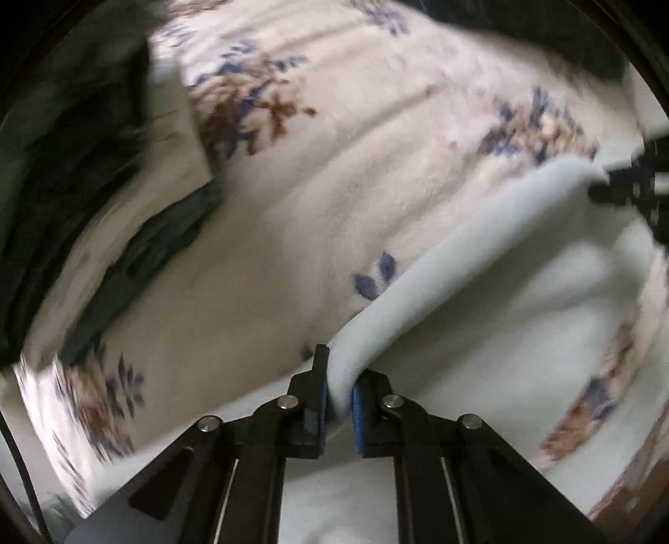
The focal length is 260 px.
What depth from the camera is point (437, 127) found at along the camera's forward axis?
0.171 meters

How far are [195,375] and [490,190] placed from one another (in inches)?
10.94

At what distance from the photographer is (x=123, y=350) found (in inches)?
6.48

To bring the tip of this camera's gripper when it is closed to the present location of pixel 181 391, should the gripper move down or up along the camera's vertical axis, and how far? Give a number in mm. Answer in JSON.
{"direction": "down", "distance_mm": 51}

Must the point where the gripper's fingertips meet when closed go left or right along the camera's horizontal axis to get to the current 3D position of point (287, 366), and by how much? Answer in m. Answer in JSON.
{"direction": "left", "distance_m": 0.035}

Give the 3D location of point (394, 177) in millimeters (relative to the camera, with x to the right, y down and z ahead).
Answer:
(39, -76, 168)

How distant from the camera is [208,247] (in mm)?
177

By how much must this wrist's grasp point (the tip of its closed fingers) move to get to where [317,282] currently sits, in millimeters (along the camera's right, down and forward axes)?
(-13, -36, 35)

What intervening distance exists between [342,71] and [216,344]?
254 mm

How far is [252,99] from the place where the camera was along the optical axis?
0.182 meters

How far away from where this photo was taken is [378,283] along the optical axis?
0.558ft

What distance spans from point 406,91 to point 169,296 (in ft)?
0.860

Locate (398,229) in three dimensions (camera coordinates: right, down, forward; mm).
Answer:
(41, -38, 170)

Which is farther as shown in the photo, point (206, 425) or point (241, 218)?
point (241, 218)

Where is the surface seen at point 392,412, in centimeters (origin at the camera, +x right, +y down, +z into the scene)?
(1.7, 4.0, 7.1)

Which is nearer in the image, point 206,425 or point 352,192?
point 206,425

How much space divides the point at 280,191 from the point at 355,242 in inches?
2.57

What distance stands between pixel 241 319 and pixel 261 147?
13.5cm

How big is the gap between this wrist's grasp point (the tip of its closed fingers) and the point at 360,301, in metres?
0.049

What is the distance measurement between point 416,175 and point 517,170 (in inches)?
4.36

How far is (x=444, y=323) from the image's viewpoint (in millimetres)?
147

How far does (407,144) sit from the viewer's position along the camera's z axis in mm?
168

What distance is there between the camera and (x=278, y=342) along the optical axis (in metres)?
0.168

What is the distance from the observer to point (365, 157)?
167mm
